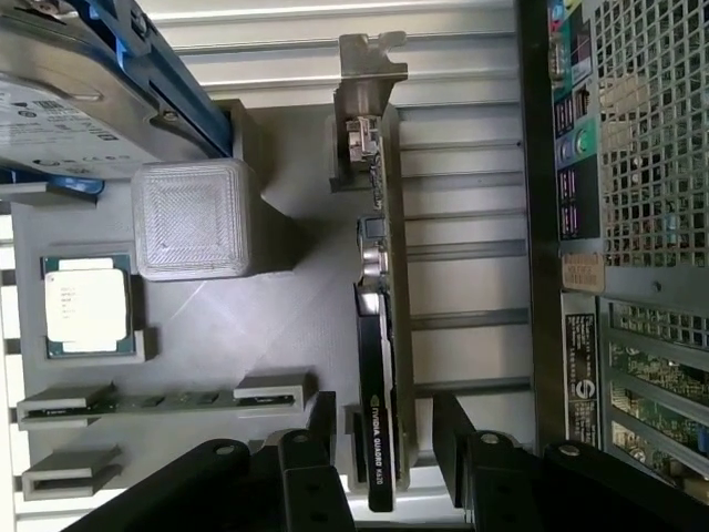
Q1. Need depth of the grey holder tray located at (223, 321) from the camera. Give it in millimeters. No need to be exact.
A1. 242 mm.

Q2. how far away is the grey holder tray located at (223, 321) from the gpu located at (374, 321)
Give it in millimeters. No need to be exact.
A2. 109 mm.

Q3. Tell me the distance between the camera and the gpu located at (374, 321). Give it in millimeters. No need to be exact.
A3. 169 mm.

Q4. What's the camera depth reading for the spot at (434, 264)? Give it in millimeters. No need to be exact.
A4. 248 mm.

